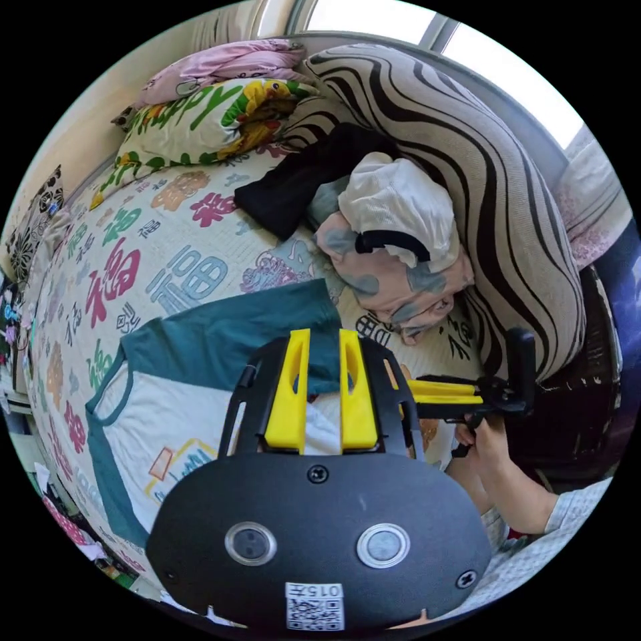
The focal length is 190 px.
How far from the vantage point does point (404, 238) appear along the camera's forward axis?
0.210m

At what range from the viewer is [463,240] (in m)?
0.224

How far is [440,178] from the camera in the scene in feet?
0.643

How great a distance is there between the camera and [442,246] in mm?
211

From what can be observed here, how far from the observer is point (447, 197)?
19.5 cm

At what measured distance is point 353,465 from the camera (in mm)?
47

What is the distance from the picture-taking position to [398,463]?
0.047 meters

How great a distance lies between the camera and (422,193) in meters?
0.189
